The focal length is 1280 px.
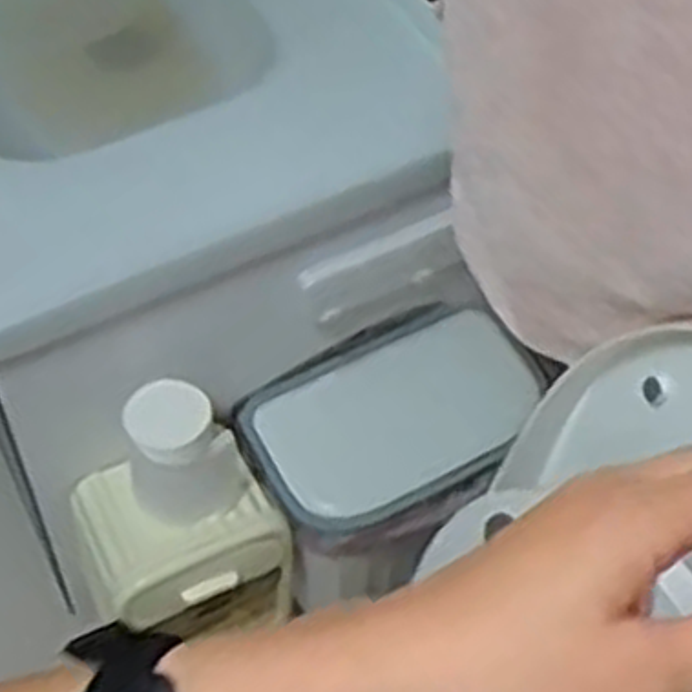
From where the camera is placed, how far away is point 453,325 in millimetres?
1143

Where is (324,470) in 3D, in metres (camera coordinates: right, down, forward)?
(-0.020, 0.110, 1.161)

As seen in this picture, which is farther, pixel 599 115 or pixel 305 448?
pixel 305 448

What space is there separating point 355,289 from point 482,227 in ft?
0.649

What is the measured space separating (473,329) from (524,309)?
0.743 feet

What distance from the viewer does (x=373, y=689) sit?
0.359 metres

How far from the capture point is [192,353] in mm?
1021

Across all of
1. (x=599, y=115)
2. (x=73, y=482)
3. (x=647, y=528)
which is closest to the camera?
(x=647, y=528)

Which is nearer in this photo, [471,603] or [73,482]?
[471,603]

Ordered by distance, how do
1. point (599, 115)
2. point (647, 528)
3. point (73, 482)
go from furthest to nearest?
point (73, 482), point (599, 115), point (647, 528)

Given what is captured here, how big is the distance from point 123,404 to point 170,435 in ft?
0.187

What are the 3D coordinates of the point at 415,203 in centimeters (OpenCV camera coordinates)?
(5.5, -11.3, 100.1)

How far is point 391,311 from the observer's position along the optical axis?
1.101m

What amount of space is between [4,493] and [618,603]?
5.383 feet

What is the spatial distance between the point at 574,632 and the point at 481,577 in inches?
1.26

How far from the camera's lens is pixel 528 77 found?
0.727 meters

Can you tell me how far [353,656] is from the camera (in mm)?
365

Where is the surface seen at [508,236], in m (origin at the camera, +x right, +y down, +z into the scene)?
(0.108, -0.074, 0.848)

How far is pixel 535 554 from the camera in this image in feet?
1.189

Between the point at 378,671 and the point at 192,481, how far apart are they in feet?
2.289

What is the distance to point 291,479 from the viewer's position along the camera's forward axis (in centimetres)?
115.4

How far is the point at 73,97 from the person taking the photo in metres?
1.224
